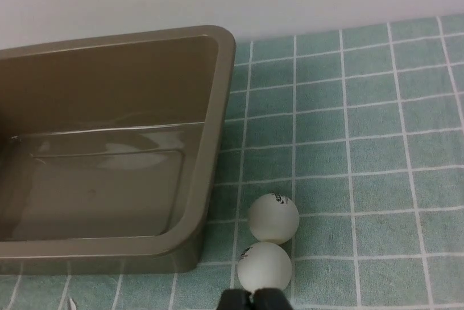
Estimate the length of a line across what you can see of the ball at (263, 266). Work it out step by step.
Actual span ≈ 4.1 cm
Edge pixels: (236, 268), (292, 264)
Span in the image = √((292 - 236)² + (268 - 264)²) = 56 px
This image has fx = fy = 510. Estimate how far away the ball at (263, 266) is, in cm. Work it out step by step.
Distance from the camera = focal length × actual span / span in the image = 510 × 4.1 / 56 = 37.3 cm
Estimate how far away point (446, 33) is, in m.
0.510
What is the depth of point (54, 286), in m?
0.444
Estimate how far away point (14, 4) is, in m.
0.568
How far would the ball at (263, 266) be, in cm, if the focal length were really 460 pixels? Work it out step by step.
Distance from the camera = focal length × actual span / span in the image = 460 × 4.1 / 56 = 33.7 cm
